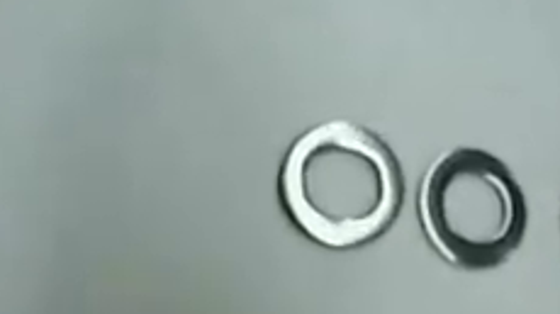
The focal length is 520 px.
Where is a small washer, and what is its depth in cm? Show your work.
Position in the image: (337, 137)
Endpoints: (297, 140), (385, 228)
Size in pixels = √((385 - 297)² + (228 - 140)²) = 124 px
True size ≈ 3.4 cm
Depth = focal length · true size / size in pixels = 520 · 3.4 / 124 = 14.3 cm
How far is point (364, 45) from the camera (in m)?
0.154
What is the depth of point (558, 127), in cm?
14.5
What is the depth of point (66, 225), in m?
0.138
